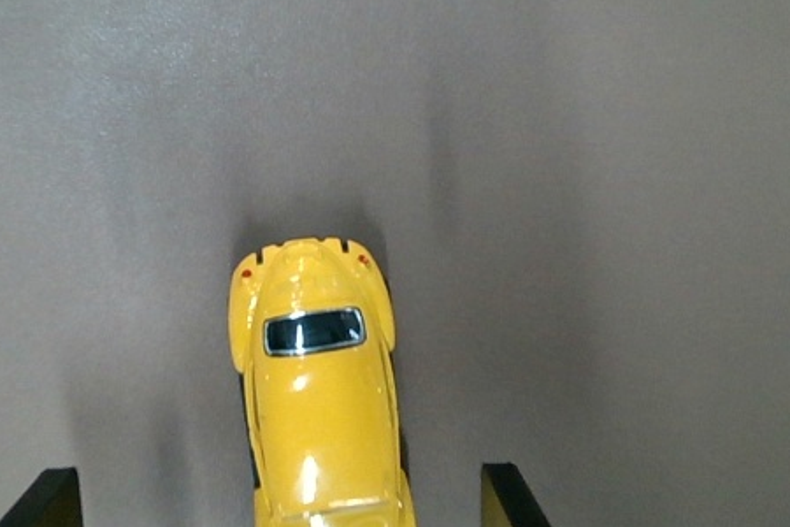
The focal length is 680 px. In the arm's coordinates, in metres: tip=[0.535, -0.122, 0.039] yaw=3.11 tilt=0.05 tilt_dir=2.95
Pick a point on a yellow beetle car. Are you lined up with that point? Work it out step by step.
Yellow beetle car: at (311, 320)
Spot straight below the gripper: (284, 443)
Gap right in the picture ~ 0.007 m
Gap up in the picture ~ 0.031 m
Picture right, in the arm's axes = (cos(yaw), sin(yaw)) = (cos(3.11), sin(3.11)) = (-1.000, 0.032)
Picture up, in the arm's axes = (-sin(yaw), cos(yaw)) = (-0.032, -1.000)
Move = gap right * picture right + gap up * picture up = 0.007 * (-1.000, 0.032) + 0.031 * (-0.032, -1.000) = (-0.008, -0.031) m
Goal = tip + move = (0.535, -0.122) + (-0.008, -0.031) = (0.527, -0.153) m
Distance to move = sqrt((-0.008)**2 + (-0.031)**2) = 0.032 m
Lined up (within 0.02 m)? 0.032 >= 0.02, so no
